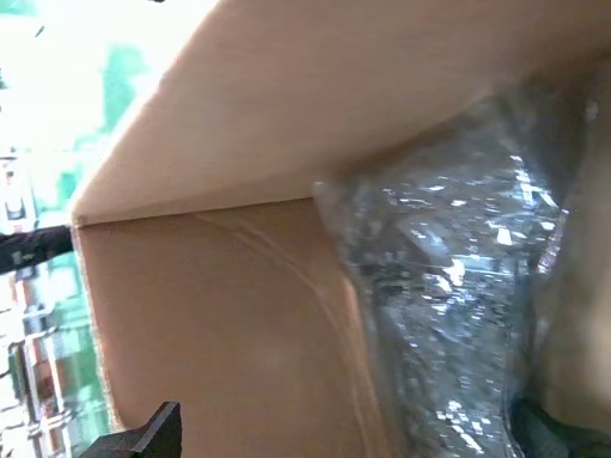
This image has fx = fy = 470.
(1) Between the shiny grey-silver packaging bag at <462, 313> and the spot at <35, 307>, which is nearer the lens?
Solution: shiny grey-silver packaging bag at <462, 313>
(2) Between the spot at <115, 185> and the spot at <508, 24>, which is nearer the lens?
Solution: spot at <508, 24>
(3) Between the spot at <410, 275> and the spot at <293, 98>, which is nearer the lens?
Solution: spot at <293, 98>
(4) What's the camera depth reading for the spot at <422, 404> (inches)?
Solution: 9.5
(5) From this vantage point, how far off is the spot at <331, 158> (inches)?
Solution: 9.0
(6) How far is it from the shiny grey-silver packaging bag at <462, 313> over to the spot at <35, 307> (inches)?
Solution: 243.1
